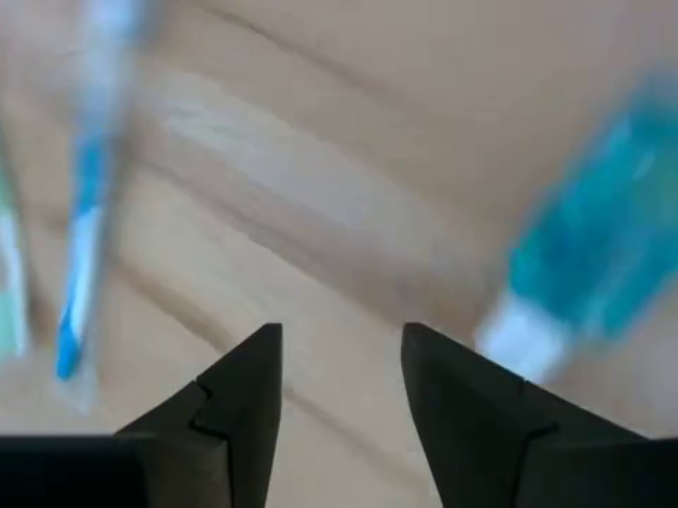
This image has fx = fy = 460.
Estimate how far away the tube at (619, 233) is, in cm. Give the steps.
Real size ≈ 4.1 cm
Edge pixels: (558, 185), (674, 276)
Apparent size = sqrt((674 - 558)^2 + (276 - 185)^2) = 147 px
Depth = focal length * real size / apparent size = 460 * 4.1 / 147 = 12.8 cm
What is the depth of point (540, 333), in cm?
14.3
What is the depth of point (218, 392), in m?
0.070
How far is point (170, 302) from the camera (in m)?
0.194
